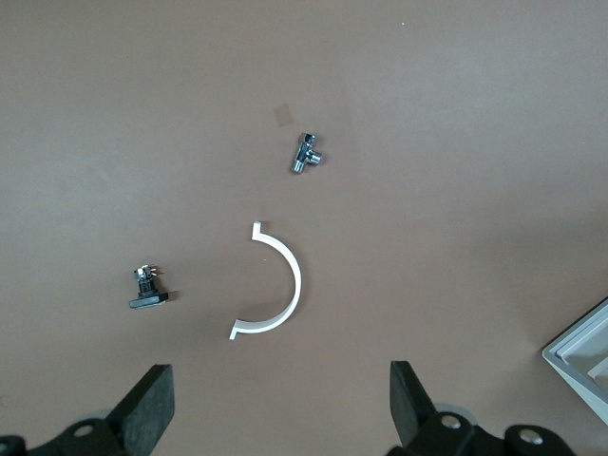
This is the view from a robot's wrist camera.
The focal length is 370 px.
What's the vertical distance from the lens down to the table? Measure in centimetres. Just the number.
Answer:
57
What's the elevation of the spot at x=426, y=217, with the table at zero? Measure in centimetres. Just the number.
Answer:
0
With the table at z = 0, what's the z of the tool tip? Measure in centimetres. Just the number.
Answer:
41
